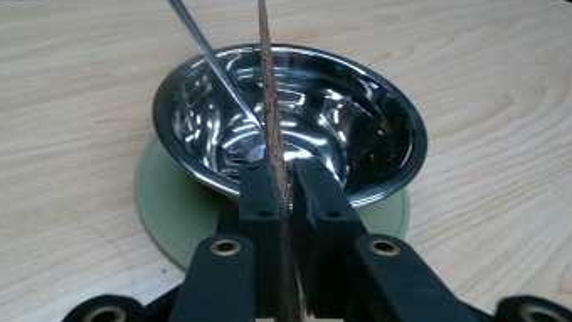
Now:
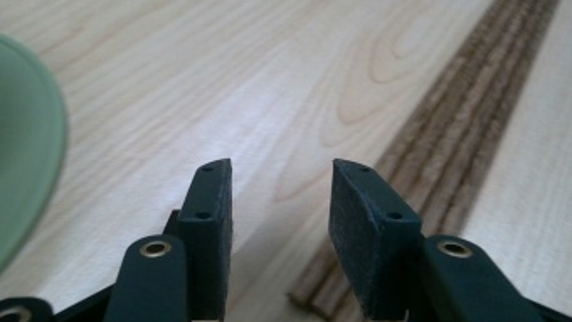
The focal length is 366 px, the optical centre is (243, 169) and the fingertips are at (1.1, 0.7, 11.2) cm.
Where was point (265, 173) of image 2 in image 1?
[548, 270]
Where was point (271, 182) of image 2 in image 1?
[555, 278]
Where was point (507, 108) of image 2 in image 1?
out of view
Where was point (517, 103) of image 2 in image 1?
out of view
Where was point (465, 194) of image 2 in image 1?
out of view
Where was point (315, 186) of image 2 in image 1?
out of view
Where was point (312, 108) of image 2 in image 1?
out of view
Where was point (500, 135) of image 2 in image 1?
out of view
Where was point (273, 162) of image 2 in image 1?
[554, 265]
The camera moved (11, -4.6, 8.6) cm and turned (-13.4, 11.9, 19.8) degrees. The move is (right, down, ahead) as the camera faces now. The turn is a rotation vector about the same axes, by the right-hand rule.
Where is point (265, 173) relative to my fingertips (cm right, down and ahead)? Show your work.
In image 1: (548, 270)
Lens distortion: small
Corrected for the turn = (548, 270) rotated by (13.4, -11.9, -19.8) degrees = (437, 95)
Shift in x = 437 − 265 = 172 px
Pixels from centre = 437 − 243 = 194 px
Depth = (focal length × move right − pixels from centre × move ahead) ÷ shift = (366 × 11 − 194 × 8.6) ÷ 172 = (4026 − 1668.4) ÷ 172 = 2357.6 ÷ 172 = 13.7 cm
Right of the camera = (x − centre x) × depth ÷ focal length = (265 − 243) × 13.7 ÷ 366 = 0.8 cm
Down from the camera = (y − centre y) × depth ÷ focal length = (173 − 169) × 13.7 ÷ 366 = 0.1 cm
From the fingertips = (right, down, depth) − fingertips = (0.8, 0.1, 13.7) − (1.1, 0.7, 11.2) = (-0.3, -0.6, 2.5) cm
Would the fingertips close on that exact spot? no
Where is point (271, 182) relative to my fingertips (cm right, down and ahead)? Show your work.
In image 1: (555, 278)
Lens distortion: small
Corrected for the turn = (555, 278) rotated by (13.4, -11.9, -19.8) degrees = (443, 99)
Shift in x = 443 − 271 = 172 px
Pixels from centre = 443 − 243 = 200 px
Depth = (focal length × move right − pixels from centre × move ahead) ÷ shift = (366 × 11 − 200 × 8.6) ÷ 172 = (4026 − 1720) ÷ 172 = 2306 ÷ 172 = 13.4 cm
Right of the camera = (x − centre x) × depth ÷ focal length = (271 − 243) × 13.4 ÷ 366 = 1.0 cm
Down from the camera = (y − centre y) × depth ÷ focal length = (182 − 169) × 13.4 ÷ 366 = 0.5 cm
From the fingertips = (right, down, depth) − fingertips = (1.0, 0.5, 13.4) − (1.1, 0.7, 11.2) = (-0.1, -0.2, 2.2) cm
Would the fingertips close on that exact spot? no
